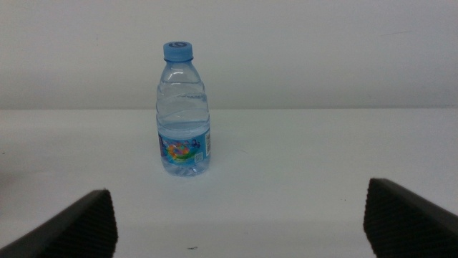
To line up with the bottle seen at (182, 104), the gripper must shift left.
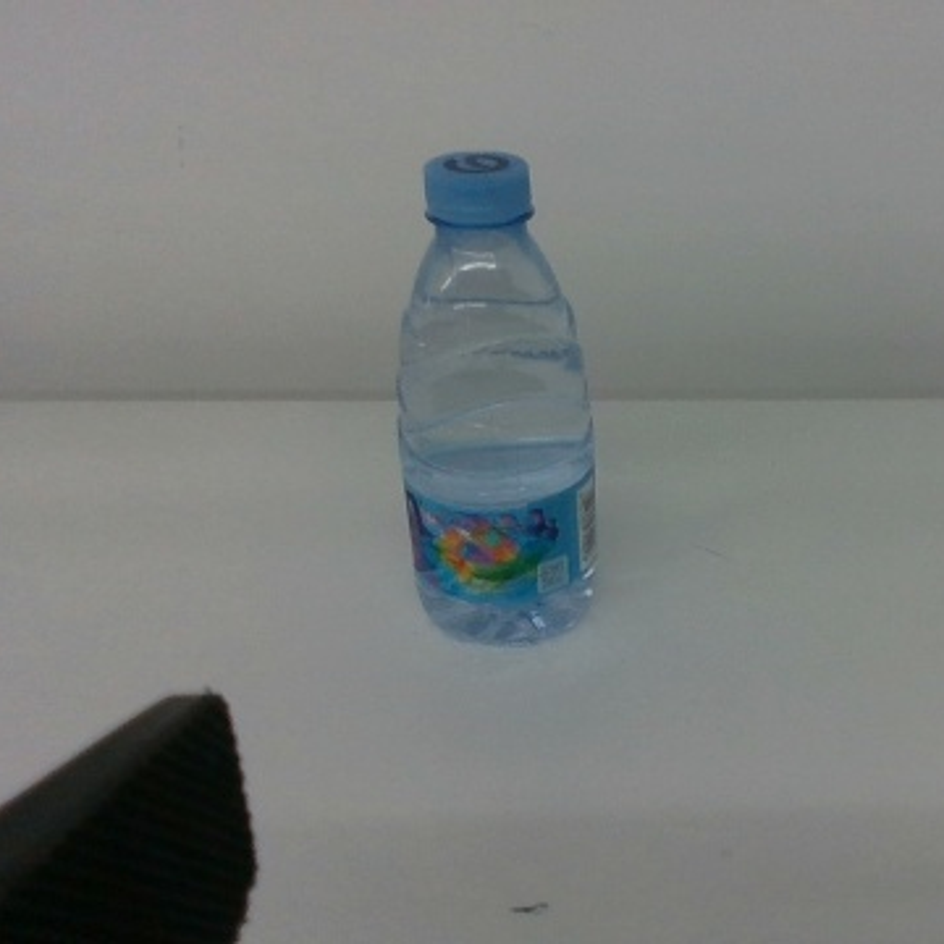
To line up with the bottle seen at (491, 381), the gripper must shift left.
